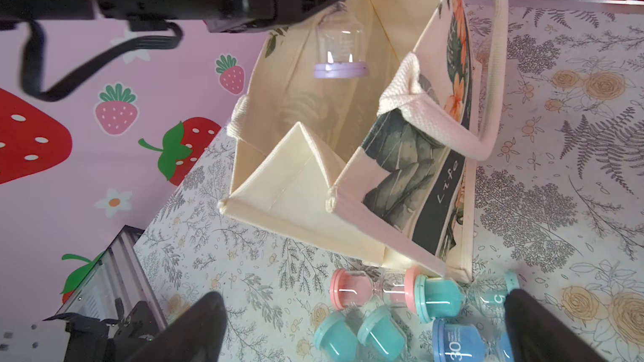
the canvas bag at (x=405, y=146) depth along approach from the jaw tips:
0.10 m
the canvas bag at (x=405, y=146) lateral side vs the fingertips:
Right
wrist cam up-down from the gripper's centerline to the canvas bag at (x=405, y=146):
Up by 0.01 m
